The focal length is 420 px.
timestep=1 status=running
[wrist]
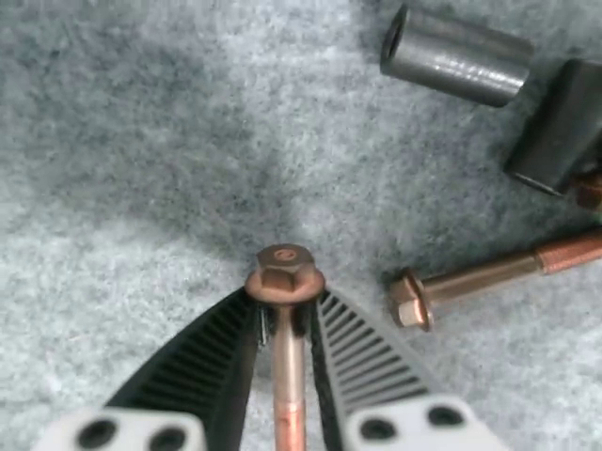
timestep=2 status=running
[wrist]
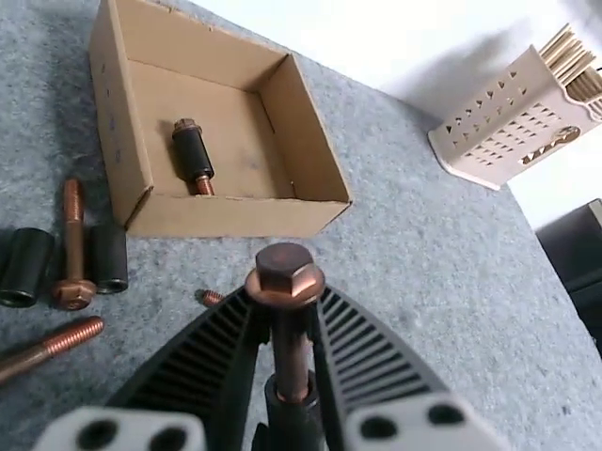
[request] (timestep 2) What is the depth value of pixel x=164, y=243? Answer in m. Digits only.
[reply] 0.26
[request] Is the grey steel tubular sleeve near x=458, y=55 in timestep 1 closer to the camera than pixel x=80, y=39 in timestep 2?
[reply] Yep
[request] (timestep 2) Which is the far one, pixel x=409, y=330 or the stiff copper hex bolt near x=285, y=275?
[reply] pixel x=409, y=330
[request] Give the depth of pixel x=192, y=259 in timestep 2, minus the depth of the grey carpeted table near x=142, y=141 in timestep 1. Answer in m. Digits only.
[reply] 0.14
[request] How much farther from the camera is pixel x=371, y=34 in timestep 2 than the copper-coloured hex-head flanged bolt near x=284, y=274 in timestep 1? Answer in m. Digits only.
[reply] 0.38
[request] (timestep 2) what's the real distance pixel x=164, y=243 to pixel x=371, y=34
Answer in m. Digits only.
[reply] 0.36
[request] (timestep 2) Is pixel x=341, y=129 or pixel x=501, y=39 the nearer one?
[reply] pixel x=341, y=129
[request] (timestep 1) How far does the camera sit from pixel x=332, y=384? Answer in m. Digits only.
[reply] 0.08
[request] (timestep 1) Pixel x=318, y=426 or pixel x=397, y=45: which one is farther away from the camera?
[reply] pixel x=318, y=426
